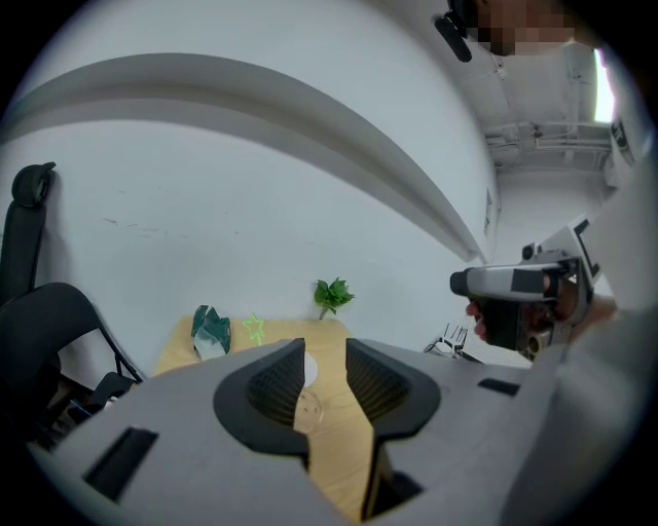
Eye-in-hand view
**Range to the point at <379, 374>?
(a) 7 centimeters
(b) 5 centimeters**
a

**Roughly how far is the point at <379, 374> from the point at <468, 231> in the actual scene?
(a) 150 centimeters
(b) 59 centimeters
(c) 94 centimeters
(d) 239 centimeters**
a

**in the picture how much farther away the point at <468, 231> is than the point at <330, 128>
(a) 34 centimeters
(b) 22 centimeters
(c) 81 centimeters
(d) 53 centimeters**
d

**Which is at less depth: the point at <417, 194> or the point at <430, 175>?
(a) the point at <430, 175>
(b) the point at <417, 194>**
a

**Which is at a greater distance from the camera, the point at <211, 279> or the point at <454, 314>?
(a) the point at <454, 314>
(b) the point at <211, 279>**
a

